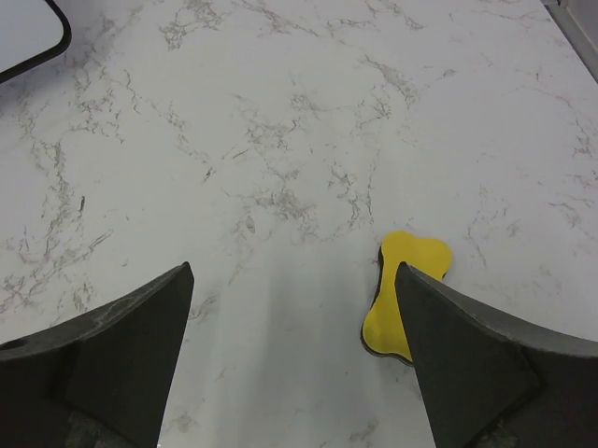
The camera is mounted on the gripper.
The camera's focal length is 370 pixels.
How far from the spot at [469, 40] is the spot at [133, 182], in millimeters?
320 mm.
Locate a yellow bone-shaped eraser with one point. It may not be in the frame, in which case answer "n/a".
[386, 313]
